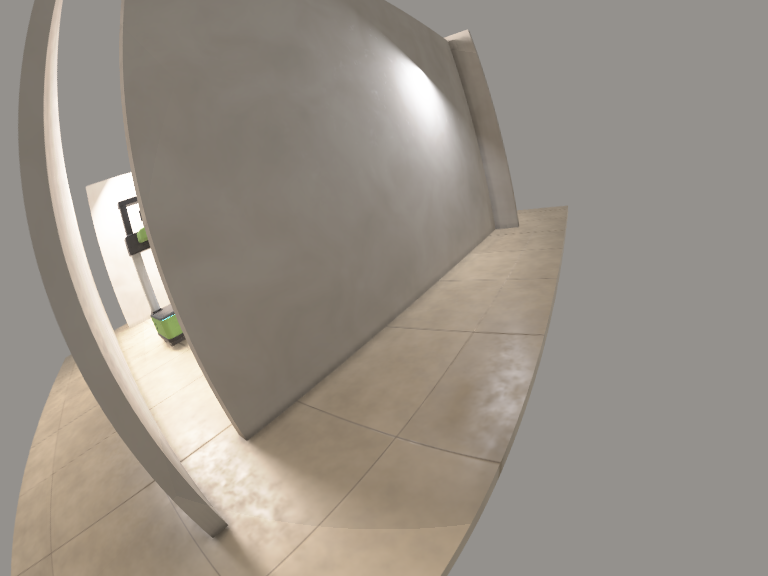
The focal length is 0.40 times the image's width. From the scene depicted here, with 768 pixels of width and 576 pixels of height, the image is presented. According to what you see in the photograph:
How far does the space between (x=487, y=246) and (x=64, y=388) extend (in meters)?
4.139

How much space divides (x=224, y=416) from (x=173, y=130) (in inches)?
41.01

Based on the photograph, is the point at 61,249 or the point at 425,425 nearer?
the point at 61,249

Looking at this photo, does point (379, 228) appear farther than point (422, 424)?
Yes

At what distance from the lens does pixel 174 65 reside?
63.4 cm

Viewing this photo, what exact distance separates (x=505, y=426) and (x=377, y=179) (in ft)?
4.026

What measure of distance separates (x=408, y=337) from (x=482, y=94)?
257.4 centimetres

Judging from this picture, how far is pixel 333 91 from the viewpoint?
1208 mm

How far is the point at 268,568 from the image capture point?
0.432 m

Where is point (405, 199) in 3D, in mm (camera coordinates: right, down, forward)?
(120, -492, 1660)

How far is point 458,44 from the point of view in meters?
2.372

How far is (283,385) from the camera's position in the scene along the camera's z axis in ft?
3.337

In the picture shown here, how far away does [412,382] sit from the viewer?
3.331 ft

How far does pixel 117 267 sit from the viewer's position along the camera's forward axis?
10.089 feet

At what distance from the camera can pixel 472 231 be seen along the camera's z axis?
97.32 inches

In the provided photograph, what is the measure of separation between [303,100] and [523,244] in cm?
191.1

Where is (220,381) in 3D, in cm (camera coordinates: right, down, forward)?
(-50.4, 28.8, 82.6)

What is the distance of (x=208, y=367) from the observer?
0.798m

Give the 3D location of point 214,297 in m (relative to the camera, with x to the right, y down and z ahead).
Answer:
(-0.508, 0.029, 0.827)

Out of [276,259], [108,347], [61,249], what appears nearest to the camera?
[61,249]

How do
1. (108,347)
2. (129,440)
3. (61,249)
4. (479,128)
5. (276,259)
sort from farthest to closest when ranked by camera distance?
(479,128)
(276,259)
(108,347)
(129,440)
(61,249)

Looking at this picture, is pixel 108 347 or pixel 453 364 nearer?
pixel 108 347

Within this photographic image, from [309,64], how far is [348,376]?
1.346 m
